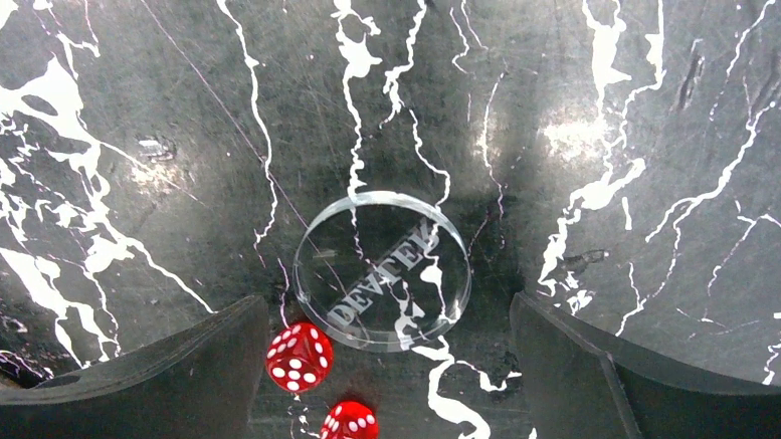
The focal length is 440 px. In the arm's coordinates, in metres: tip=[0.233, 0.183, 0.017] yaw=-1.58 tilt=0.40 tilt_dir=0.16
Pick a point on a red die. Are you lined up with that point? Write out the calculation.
Red die: pixel (300, 357)
Spot straight below the gripper: (391, 298)
Error right in the image ≈ -0.030 m
Error up in the image ≈ -0.015 m
Image right, in the arm's axes = (cos(yaw), sin(yaw)) = (cos(-1.58), sin(-1.58)) = (-0.009, -1.000)
Image up, in the arm's axes = (-sin(yaw), cos(yaw)) = (1.000, -0.009)
Move = error right × image right + error up × image up = -0.030 × (-0.009, -1.000) + (-0.015) × (1.000, -0.009) = (-0.015, 0.030) m
Goal = tip + move = (0.233, 0.183) + (-0.015, 0.030) = (0.218, 0.213) m
Distance to move = √((-0.015)² + 0.030²) = 0.034 m
Lined up (within 0.02 m)? 0.034 ≥ 0.02, so no
